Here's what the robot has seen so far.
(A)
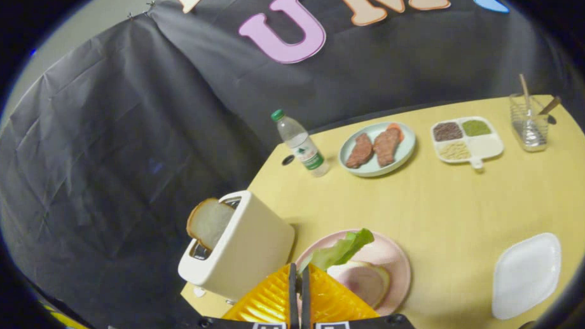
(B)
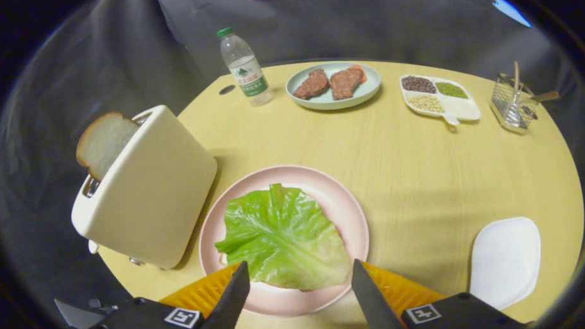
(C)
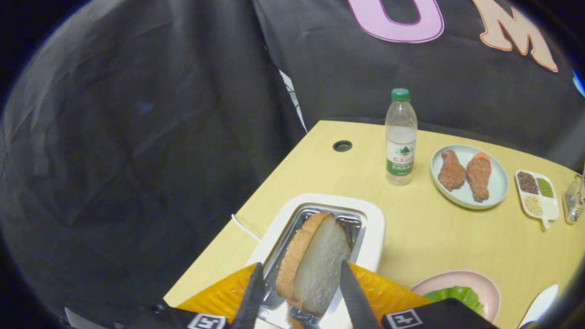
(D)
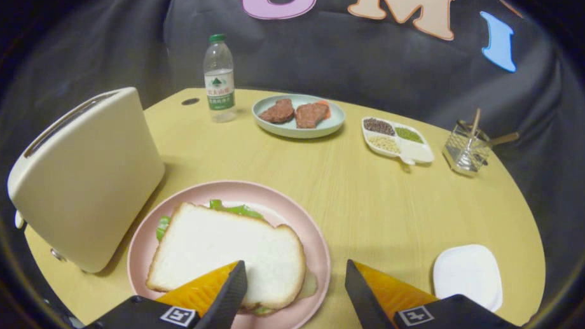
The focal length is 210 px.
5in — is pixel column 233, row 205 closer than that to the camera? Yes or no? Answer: no
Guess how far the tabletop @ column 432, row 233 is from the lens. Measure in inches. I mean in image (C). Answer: 11.6
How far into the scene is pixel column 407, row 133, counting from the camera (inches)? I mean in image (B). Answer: 12.1
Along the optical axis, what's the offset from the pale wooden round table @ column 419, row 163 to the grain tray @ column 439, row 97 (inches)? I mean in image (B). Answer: 2.5
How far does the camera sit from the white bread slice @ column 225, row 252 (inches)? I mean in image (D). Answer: 6.6
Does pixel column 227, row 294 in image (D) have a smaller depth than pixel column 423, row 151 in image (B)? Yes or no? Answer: yes
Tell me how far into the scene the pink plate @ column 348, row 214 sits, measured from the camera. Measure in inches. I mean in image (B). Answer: 8.9
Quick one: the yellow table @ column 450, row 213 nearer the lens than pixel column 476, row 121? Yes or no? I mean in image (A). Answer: yes
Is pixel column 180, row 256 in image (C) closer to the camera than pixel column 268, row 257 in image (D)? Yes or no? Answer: no
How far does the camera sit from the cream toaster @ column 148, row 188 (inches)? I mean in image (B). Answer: 8.3
